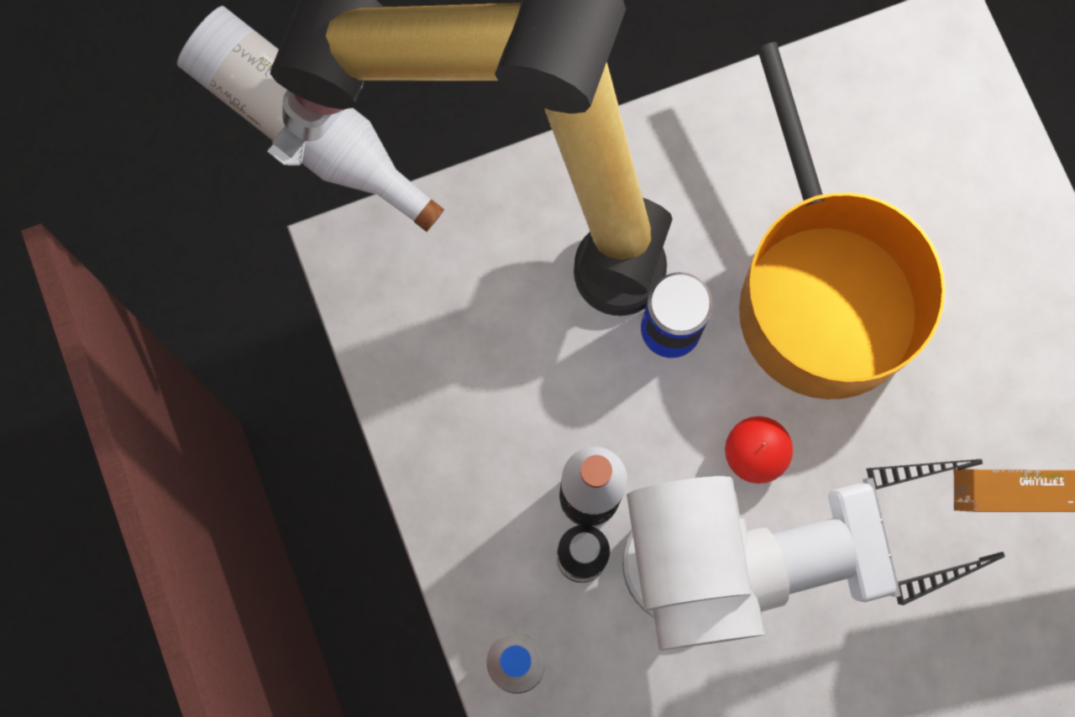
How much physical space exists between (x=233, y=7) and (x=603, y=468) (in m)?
1.555

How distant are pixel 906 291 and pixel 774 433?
0.774 feet

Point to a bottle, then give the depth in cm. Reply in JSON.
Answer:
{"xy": [516, 662], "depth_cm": 160.0}

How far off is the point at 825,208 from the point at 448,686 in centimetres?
116.4

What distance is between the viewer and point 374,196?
1.848 metres

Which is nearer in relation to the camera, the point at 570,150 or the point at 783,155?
the point at 570,150

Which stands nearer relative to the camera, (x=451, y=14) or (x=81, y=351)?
(x=451, y=14)

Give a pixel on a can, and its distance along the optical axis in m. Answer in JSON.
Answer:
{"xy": [676, 314], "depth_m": 1.696}

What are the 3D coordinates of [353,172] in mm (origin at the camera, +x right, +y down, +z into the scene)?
(-184, -187, 1680)

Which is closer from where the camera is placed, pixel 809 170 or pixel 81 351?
pixel 81 351

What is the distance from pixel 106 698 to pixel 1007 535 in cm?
147.7

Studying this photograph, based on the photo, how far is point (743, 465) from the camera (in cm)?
173.2

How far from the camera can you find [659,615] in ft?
4.997

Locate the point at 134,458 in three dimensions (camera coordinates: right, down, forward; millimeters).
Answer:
(-392, 98, 1629)

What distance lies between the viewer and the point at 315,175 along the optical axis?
278.3 centimetres

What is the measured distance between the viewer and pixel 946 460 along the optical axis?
1.789m

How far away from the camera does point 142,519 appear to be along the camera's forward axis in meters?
1.551

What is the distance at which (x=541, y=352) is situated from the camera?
1.812m

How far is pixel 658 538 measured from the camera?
148.5 cm
